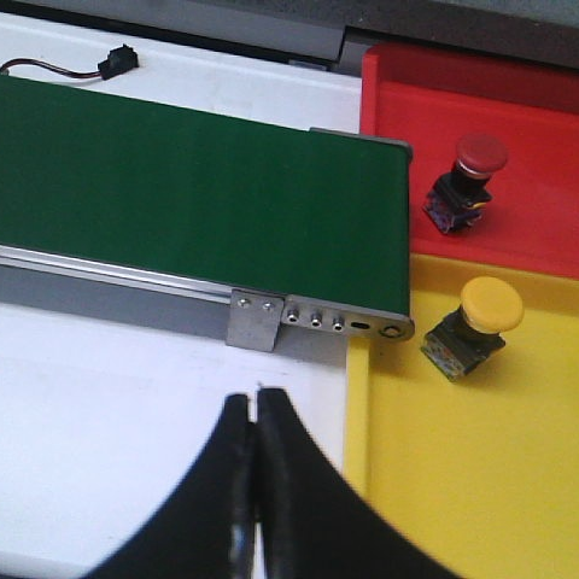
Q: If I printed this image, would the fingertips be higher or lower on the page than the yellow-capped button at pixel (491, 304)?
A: lower
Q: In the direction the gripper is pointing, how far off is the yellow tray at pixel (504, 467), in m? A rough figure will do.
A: 0.22
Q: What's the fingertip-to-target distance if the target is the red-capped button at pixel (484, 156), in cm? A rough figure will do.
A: 38
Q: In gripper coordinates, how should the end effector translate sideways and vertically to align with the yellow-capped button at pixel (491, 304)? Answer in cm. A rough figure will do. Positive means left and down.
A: -14, 7
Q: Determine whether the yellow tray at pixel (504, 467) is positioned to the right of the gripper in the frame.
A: yes
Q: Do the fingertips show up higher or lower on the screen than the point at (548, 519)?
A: higher
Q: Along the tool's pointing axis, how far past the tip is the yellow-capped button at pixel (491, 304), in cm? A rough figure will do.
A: 23
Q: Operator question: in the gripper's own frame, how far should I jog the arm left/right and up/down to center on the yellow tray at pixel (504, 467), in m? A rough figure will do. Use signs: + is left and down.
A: -0.16, 0.18
